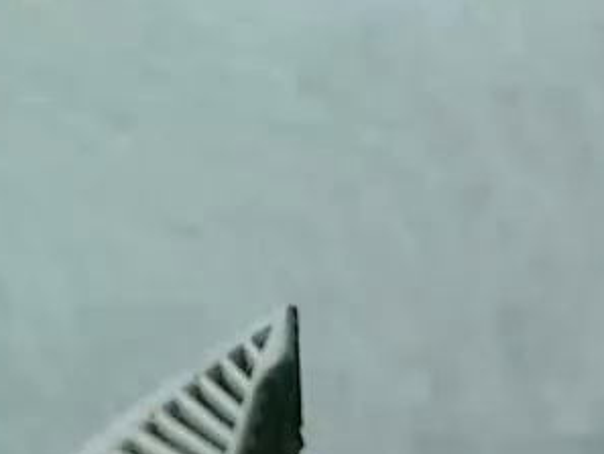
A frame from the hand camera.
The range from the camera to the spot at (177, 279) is 0.30 m.
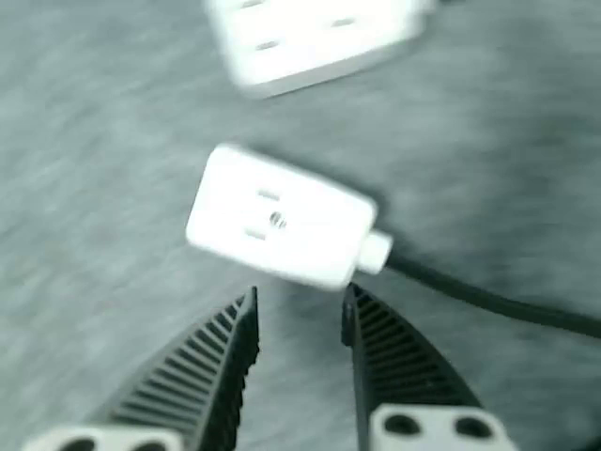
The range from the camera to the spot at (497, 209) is 0.13 m.
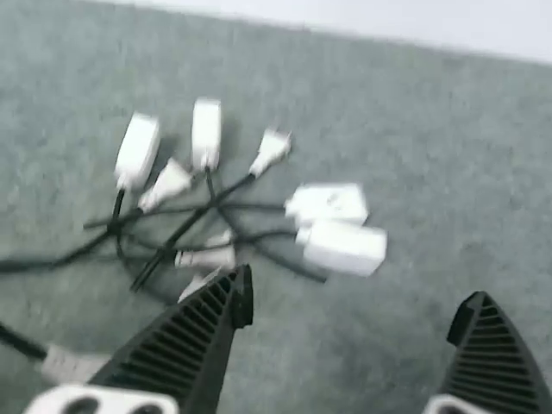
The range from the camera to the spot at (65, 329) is 0.23 m.
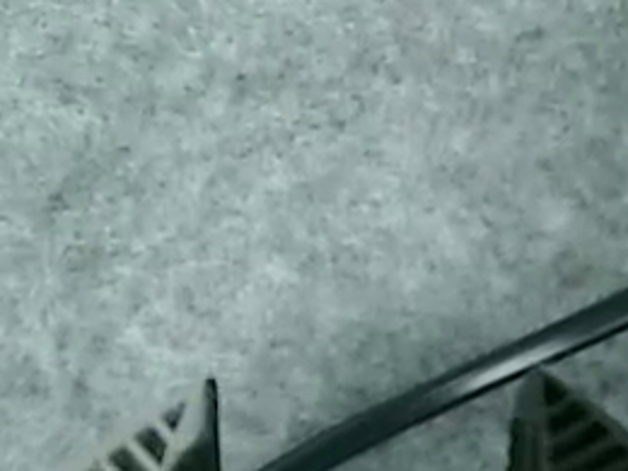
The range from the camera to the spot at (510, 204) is 0.18 m.
